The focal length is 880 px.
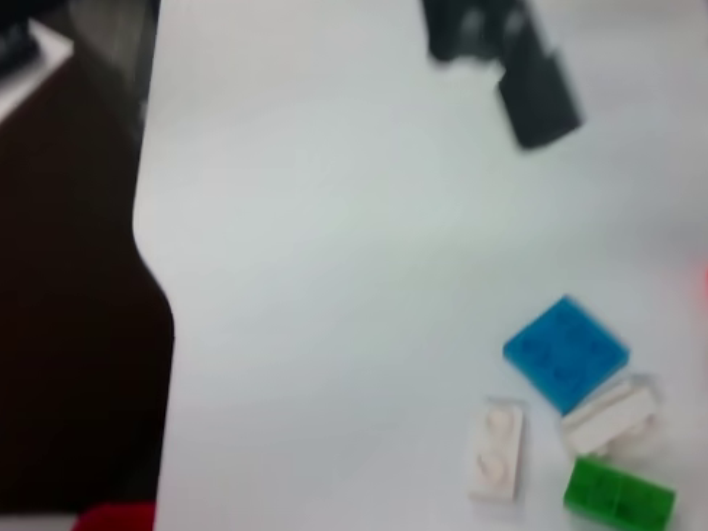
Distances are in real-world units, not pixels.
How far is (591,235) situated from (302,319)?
0.383 feet

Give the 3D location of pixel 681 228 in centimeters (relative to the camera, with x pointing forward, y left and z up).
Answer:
(33.1, -12.5, 1.4)

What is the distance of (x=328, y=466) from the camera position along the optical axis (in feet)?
1.02

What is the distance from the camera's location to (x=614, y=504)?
27.6cm

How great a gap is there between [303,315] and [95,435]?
72.3 centimetres

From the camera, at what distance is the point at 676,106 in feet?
1.18

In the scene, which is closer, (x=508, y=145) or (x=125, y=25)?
(x=508, y=145)

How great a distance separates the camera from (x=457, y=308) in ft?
1.09

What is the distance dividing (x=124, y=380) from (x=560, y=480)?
770 millimetres

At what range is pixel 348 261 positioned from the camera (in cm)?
35.3

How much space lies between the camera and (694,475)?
285 millimetres

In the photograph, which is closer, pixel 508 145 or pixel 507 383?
pixel 507 383

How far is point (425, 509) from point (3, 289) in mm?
604

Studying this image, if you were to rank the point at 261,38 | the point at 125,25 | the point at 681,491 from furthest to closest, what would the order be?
the point at 125,25, the point at 261,38, the point at 681,491

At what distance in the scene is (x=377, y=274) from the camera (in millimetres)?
347

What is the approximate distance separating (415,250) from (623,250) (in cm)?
8.0

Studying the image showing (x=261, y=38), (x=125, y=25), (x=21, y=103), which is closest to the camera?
(x=261, y=38)

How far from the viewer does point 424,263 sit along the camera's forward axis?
345 mm

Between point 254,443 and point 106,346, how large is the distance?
65.8 cm

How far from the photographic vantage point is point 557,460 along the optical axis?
0.971ft

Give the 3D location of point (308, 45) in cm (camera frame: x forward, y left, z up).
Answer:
(41.8, 2.1, 10.4)

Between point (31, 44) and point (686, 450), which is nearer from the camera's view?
point (686, 450)

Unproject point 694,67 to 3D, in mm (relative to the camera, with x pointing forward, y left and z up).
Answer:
(367, -143, 84)
